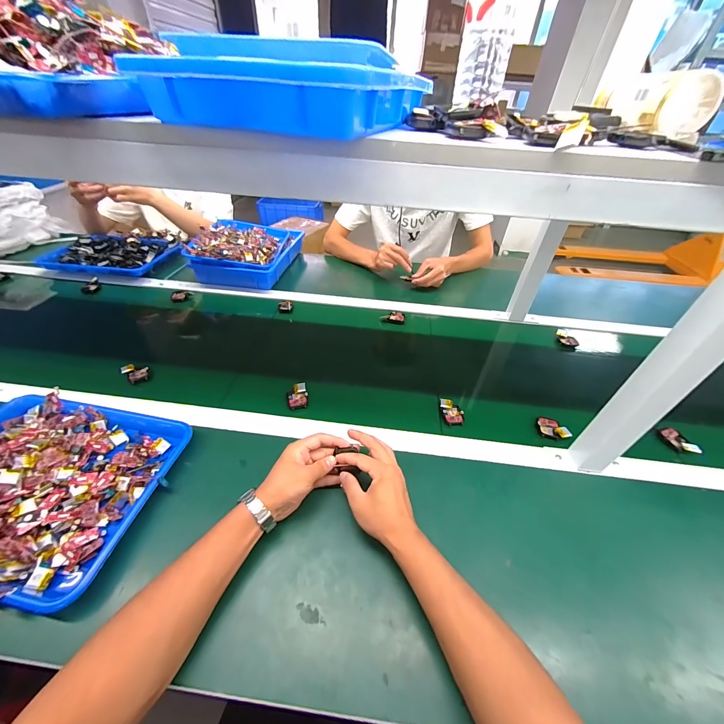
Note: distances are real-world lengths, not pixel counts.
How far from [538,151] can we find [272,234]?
3.060 feet

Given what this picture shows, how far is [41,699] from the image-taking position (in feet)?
0.814

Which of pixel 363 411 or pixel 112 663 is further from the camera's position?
pixel 363 411

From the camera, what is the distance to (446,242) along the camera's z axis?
1107 millimetres

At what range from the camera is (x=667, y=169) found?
269 mm

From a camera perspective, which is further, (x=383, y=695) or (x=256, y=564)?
(x=256, y=564)

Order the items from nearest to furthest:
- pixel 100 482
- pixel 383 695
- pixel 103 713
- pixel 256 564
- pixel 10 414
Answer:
pixel 103 713
pixel 383 695
pixel 256 564
pixel 100 482
pixel 10 414

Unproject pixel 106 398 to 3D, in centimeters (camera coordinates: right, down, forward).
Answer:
(-49.4, 7.0, 59.5)

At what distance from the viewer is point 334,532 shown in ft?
1.352

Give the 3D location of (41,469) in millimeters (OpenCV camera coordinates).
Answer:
(-445, 150, 429)

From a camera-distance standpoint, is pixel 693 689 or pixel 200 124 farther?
pixel 693 689

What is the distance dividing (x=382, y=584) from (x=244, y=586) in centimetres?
16.2

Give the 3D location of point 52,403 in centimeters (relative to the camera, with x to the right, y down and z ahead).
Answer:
(-49.9, 6.7, 49.7)

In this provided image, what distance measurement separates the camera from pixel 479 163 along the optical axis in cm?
28.5

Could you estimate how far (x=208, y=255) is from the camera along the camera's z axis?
815 mm

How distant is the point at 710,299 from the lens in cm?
32.2

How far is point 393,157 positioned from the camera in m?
0.283

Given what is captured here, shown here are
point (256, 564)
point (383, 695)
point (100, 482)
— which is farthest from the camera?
point (100, 482)

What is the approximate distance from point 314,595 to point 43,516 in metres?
0.355

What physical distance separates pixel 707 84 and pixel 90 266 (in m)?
1.247

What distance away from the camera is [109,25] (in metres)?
0.303

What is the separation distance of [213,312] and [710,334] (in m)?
1.026

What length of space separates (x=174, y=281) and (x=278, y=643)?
0.885m
